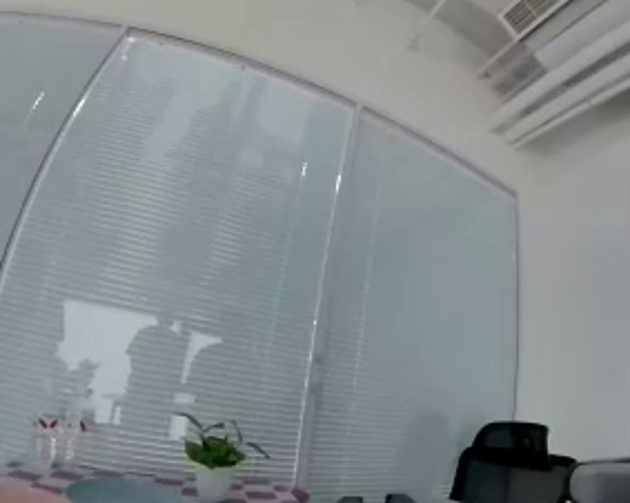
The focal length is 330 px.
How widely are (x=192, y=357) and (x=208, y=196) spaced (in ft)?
1.809

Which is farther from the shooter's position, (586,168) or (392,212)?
(586,168)

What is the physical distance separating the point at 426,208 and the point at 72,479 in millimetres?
1652

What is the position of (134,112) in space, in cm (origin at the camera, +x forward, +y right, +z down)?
(122.4, -66.8, -53.5)

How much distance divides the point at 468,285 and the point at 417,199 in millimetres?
480

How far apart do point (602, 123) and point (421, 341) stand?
1827mm

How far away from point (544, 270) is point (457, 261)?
1.980ft

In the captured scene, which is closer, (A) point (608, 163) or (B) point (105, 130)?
(B) point (105, 130)

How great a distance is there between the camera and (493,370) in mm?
1387

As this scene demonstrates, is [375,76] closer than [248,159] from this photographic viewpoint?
No

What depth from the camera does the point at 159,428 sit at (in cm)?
90.2

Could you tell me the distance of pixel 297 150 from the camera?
1.407 meters

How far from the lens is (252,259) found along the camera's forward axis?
1.193 metres

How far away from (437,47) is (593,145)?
1.159m

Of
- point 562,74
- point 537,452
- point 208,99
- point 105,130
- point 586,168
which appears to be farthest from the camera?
point 586,168

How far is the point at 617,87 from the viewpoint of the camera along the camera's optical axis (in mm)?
1354

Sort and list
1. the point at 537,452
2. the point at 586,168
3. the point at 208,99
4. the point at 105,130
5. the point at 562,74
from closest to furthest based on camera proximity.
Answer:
1. the point at 537,452
2. the point at 105,130
3. the point at 208,99
4. the point at 562,74
5. the point at 586,168

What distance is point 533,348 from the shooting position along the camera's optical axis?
1471 millimetres

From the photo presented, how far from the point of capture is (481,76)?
7.074ft

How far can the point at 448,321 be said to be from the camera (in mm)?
1386

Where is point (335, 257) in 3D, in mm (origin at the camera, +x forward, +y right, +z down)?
(1302, 75, 20)

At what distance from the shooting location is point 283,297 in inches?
46.54

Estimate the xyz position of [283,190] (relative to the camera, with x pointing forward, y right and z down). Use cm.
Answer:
(132.3, -11.9, -23.4)
